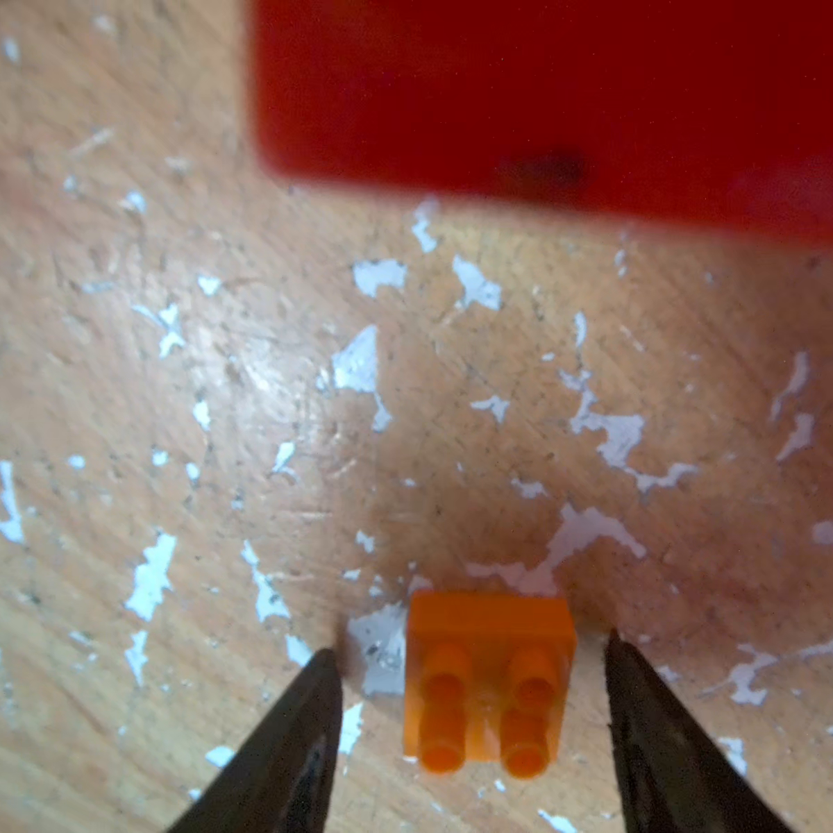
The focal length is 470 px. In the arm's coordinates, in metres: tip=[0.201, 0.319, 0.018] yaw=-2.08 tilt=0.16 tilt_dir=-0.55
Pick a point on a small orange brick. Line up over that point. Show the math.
Small orange brick: at (490, 684)
Going straight down, the gripper lands at: (477, 671)
Offset right in the picture ≈ 0.003 m
Offset up in the picture ≈ 0.004 m
Picture right, in the arm's axes = (cos(yaw), sin(yaw)) = (cos(-2.08), sin(-2.08)) = (-0.487, -0.873)
Picture up, in the arm's axes = (-sin(yaw), cos(yaw)) = (0.873, -0.487)
Move = offset right * picture right + offset up * picture up = 0.003 * (-0.487, -0.873) + 0.004 * (0.873, -0.487) = (0.002, -0.005) m
New position = tip + move = (0.201, 0.319) + (0.002, -0.005) = (0.203, 0.314) m
Length of the move = sqrt(0.002^2 + (-0.005)^2) = 0.005 m
Lined up already (within 0.02 m)? 0.005 < 0.02, so yes
